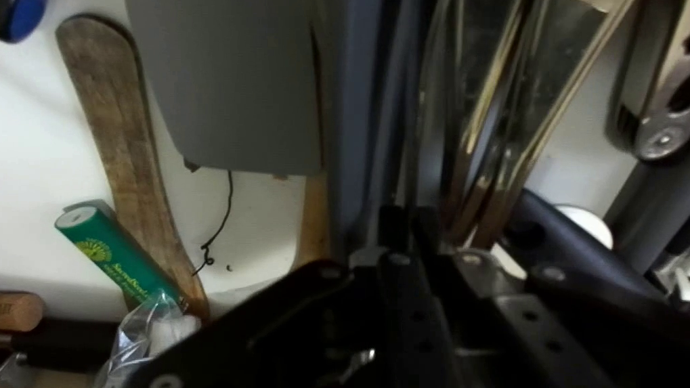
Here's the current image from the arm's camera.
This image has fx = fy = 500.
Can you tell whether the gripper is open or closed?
Not clearly, because the dark parts at the bottom of the photo are hard to make out.
What's the z-distance of the spot at (110, 103) from the camera?
Depth: 7.1 inches.
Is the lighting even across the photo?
No, the left side is fairly bright while the bottom middle is very dark.
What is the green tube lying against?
It is lying against the long brown wooden piece on the left.
What's the depth to the spot at (223, 62)?
Roughly 5.9 inches from the viewpoint.
Compute the depth of pixel (661, 97) in camera coordinates.
Maybe 5.6 inches.
If I'm looking through this camera, how far away is the green cylinder at (114, 256)?
That's 9.0 inches.
